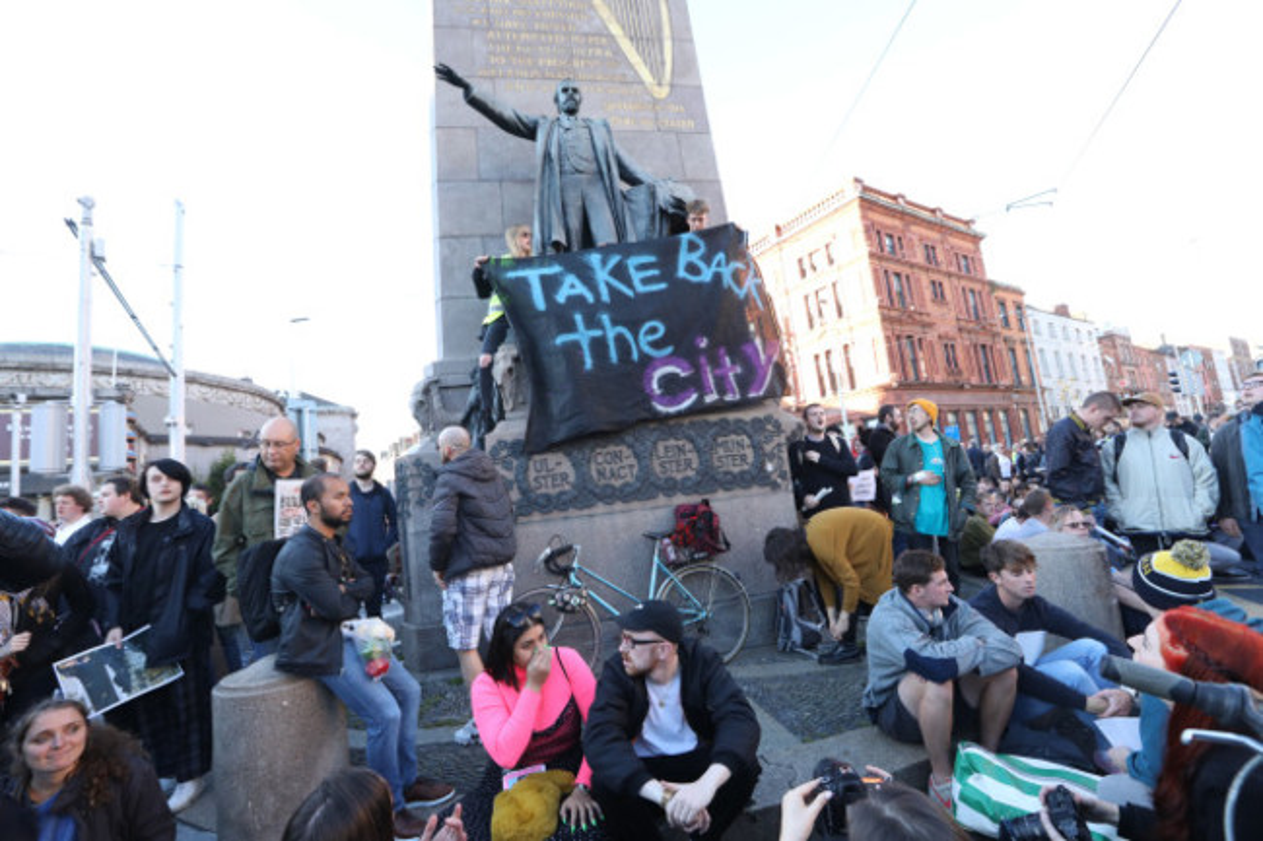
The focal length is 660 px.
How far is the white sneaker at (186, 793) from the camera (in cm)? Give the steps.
Edges: (170, 809), (204, 776)
Real size across the line of sight: about 28.5 cm
Apparent size = sqrt((204 - 170)^2 + (809 - 776)^2) = 47 px
Depth = focal length * real size / apparent size = 660 * 28.5 / 47 = 400.2 cm
